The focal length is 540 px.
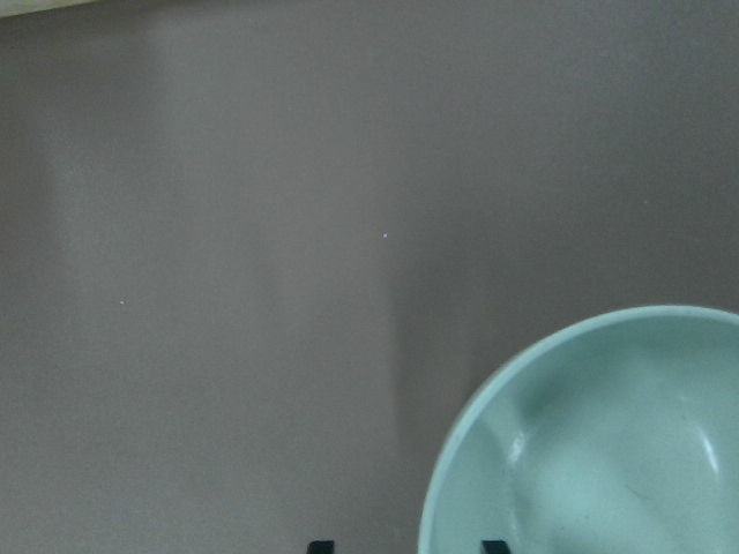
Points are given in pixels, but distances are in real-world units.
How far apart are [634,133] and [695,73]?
0.03 m

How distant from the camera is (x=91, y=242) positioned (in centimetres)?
19.6

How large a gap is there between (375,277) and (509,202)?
57 mm

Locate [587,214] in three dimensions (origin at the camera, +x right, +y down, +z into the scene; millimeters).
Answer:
(80, -24, 199)

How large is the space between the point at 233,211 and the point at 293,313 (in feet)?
0.14

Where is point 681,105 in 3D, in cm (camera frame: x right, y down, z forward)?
(11.6, -6.5, 20.0)

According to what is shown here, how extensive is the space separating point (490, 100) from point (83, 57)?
0.15m

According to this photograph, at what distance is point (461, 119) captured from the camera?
199 millimetres

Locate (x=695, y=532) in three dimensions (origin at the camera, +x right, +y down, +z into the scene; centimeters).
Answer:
(11.5, 8.9, 18.9)

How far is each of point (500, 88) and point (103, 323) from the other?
0.17m

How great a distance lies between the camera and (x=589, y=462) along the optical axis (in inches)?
7.63

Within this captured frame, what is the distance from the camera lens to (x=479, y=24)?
200mm

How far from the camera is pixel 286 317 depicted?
0.20 meters

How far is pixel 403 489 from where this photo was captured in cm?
19.5

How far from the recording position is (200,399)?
0.640 feet

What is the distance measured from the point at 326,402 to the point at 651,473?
0.12m

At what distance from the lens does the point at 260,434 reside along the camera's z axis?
7.68 inches

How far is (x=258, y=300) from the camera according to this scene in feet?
0.64
